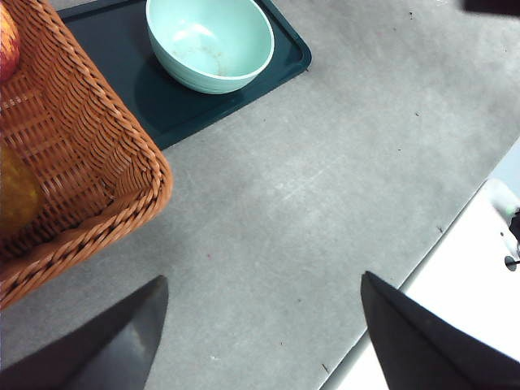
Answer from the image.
Q: What side-to-side motion aligns the claw with the wicker basket seen at x=106, y=178? I need it in millimetres. A rough figure will do.
A: 130 mm to the left
Q: To line the hand up with the teal bowl seen at x=214, y=45, how far left or right, and how far up or down? I need it in millimetres. A rough figure will do.
A: 58 mm to the left, then 83 mm up
Q: Along the approach axis only, how far from the fingertips to the wicker basket seen at x=106, y=178? I need it in millimetres. A rough figure will do.
A: approx. 179 mm
